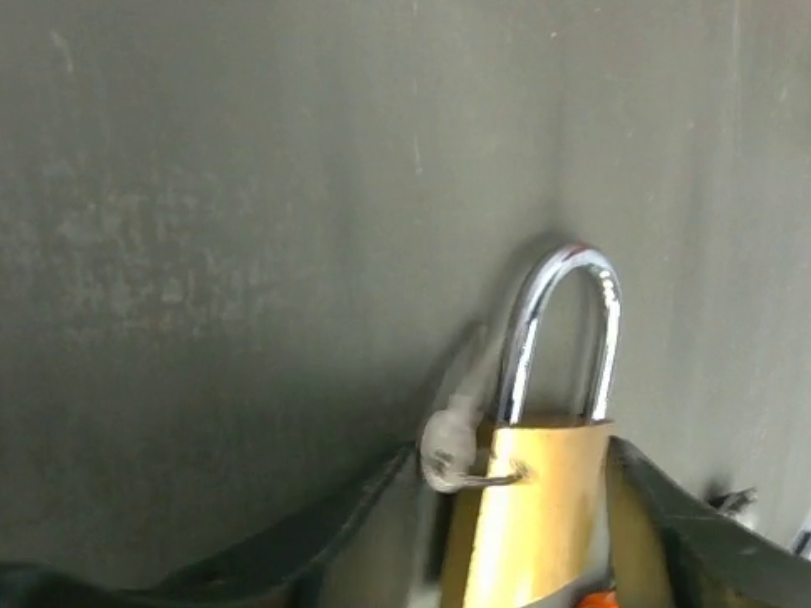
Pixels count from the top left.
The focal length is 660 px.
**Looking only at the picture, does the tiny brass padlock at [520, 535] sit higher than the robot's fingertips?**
no

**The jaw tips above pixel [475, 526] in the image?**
yes

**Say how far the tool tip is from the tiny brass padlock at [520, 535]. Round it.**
3 centimeters

